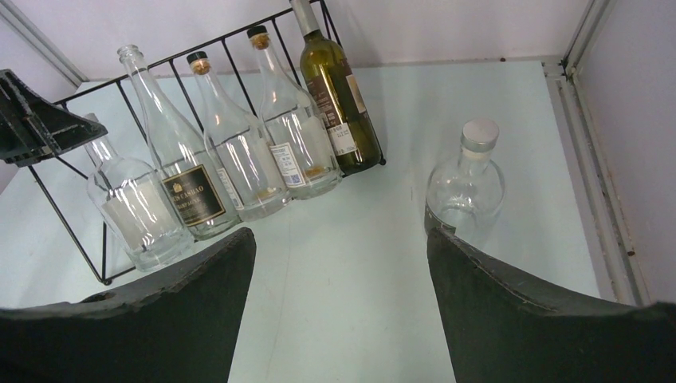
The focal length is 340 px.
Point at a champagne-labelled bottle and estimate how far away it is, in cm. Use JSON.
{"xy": [184, 163], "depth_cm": 50.0}
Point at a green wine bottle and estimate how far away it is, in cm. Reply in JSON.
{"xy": [324, 67], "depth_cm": 51.4}
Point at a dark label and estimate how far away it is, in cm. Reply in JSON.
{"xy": [189, 187], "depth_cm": 50.0}
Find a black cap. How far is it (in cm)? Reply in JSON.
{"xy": [259, 29], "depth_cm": 47.8}
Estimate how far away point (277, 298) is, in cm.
51.0
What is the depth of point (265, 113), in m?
0.508
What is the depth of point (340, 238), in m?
0.543
